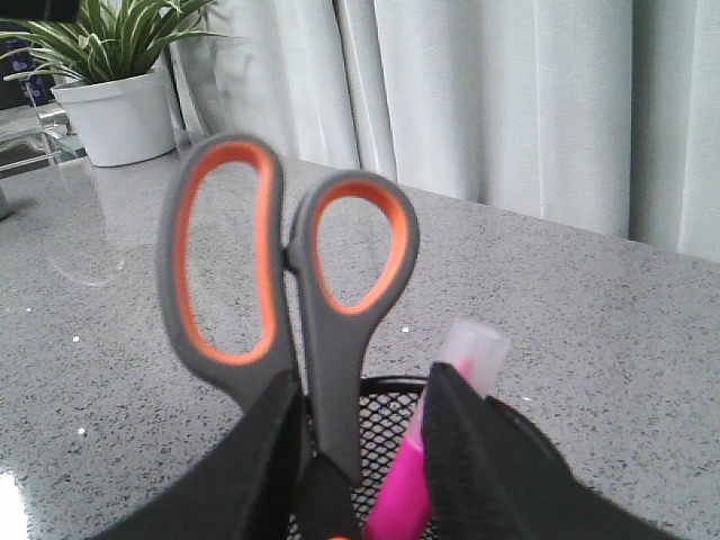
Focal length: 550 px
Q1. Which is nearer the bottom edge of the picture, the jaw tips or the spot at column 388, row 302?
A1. The jaw tips

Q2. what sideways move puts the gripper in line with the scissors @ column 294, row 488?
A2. Left: 1.3cm

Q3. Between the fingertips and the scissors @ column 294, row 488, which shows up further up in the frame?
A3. The fingertips

